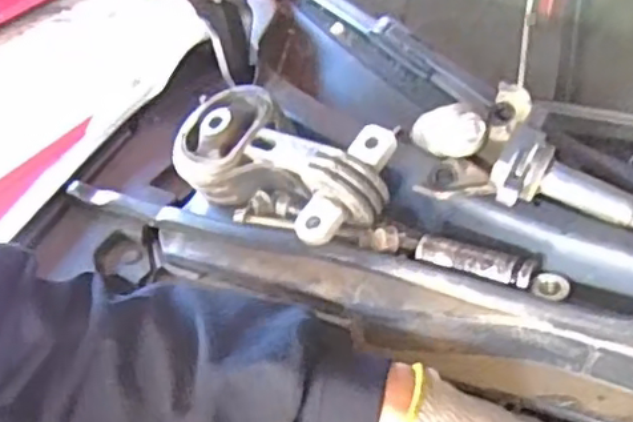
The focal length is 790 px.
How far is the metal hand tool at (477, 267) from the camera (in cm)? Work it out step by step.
Edge pixels: (367, 230), (571, 288)
Real size across the line of sight ~ 14.4 cm
Apparent size = sqrt((571 - 367)**2 + (288 - 230)**2) = 212 px
Distance from the camera = focal length * real size / apparent size = 790 * 14.4 / 212 = 53.7 cm
